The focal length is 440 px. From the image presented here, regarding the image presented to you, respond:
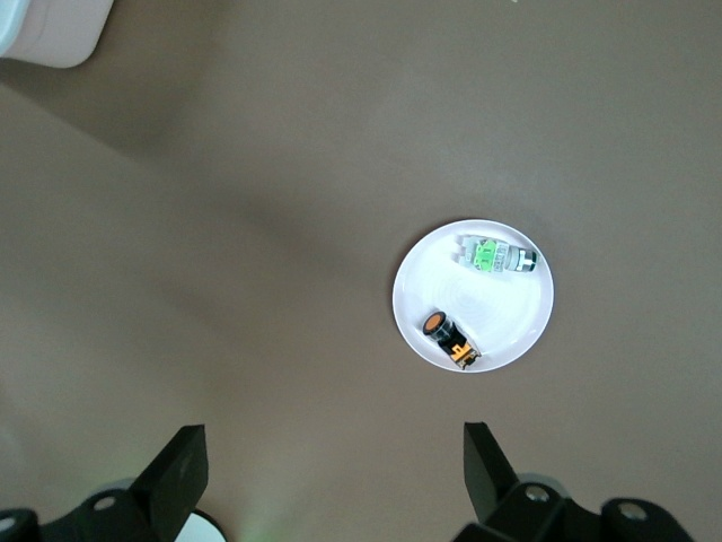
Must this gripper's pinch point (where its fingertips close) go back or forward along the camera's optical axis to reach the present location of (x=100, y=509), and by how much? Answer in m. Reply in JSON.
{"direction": "back", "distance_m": 0.063}

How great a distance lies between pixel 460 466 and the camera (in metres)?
0.575

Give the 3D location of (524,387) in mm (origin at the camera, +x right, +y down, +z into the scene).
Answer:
(200, 144, 544)

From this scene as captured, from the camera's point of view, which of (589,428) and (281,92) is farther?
(589,428)

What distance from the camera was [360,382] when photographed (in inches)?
21.89

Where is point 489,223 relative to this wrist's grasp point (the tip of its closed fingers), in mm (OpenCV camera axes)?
(149, -115, 320)

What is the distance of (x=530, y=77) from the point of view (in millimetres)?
464

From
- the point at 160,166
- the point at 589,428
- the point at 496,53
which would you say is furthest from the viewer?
the point at 589,428

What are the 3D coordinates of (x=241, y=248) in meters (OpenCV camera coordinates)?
(-0.147, -0.029, 0.525)

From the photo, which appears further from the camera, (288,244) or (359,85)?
(288,244)

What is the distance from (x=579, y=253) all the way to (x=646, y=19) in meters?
0.248

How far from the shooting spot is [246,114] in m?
0.490

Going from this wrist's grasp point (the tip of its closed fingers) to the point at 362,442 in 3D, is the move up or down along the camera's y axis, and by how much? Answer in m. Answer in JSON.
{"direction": "down", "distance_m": 0.163}

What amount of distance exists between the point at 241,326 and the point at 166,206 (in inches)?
6.75

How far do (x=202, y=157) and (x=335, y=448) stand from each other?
0.404m

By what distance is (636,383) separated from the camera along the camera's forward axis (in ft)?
1.752

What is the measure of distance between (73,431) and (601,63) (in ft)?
2.627

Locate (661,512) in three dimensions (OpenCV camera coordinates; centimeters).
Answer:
(6.6, 5.3, 9.6)

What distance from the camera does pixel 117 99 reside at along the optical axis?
49.4 centimetres

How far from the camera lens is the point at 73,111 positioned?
0.500 m

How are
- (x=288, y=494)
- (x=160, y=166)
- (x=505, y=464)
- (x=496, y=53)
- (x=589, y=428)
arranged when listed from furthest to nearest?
(x=288, y=494)
(x=589, y=428)
(x=160, y=166)
(x=496, y=53)
(x=505, y=464)

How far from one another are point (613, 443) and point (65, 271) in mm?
728

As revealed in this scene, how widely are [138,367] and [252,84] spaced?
0.386 m

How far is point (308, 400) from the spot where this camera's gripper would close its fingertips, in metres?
0.420

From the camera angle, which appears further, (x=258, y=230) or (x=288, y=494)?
(x=288, y=494)

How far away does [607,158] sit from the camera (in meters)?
0.478

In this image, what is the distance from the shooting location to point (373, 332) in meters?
0.540
